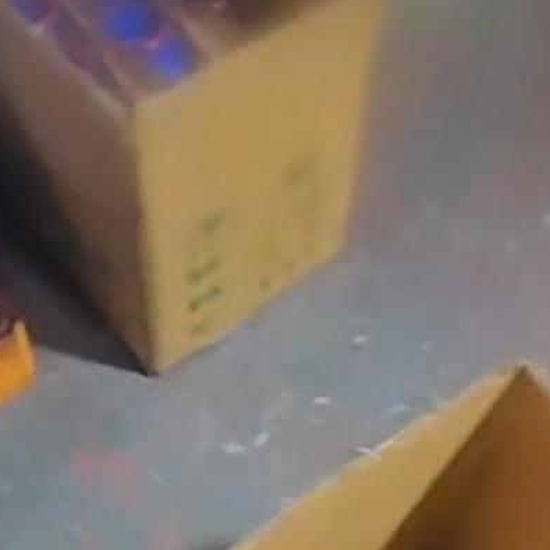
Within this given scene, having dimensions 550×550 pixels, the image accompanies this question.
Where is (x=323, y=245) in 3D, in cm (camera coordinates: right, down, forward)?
(5.3, -3.2, 115.4)

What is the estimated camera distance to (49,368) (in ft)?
3.66

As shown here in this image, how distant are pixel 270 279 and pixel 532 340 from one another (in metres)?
0.29

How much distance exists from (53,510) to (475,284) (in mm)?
515

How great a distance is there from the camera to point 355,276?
1181mm

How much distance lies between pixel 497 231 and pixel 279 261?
24.4 centimetres

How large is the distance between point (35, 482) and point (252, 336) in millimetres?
285

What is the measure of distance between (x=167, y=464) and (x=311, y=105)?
390mm

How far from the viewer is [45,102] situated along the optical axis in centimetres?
96.2

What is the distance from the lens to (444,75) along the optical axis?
1.38 meters

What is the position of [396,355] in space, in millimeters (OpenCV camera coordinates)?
(132, 88, 1159)

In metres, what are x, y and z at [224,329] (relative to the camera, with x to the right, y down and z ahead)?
(-0.056, 0.061, 1.199)

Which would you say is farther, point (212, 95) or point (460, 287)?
point (460, 287)

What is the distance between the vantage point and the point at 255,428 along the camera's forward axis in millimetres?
1090

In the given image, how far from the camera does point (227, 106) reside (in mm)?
1046

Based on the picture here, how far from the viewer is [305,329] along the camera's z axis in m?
1.18

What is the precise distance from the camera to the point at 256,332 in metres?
1.20

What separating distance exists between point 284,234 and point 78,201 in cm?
23.1

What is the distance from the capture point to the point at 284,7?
115.7 cm

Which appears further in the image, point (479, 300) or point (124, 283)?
point (479, 300)
